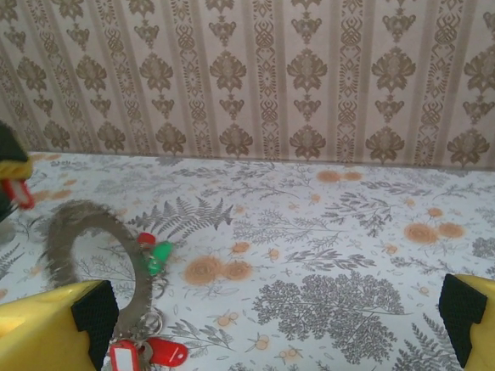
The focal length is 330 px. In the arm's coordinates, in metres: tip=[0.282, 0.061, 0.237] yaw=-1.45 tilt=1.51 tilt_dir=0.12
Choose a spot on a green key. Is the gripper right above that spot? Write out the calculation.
Green key: pixel (159, 256)
Where the gripper would land: below the picture
Gap right in the picture ≈ -0.155 m
Gap up in the picture ≈ 0.239 m
Picture right, in the arm's axes = (cos(yaw), sin(yaw)) = (cos(-1.45), sin(-1.45)) = (0.121, -0.993)
Picture up, in the arm's axes = (-sin(yaw), cos(yaw)) = (0.993, 0.121)
Move = gap right × picture right + gap up × picture up = -0.155 × (0.121, -0.993) + 0.239 × (0.993, 0.121) = (0.219, 0.183) m
Target = tip + move = (0.282, 0.061) + (0.219, 0.183) = (0.501, 0.244) m
Distance to move = √(0.219² + 0.183²) = 0.285 m
Lined up (within 0.02 m)? 0.285 ≥ 0.02, so no
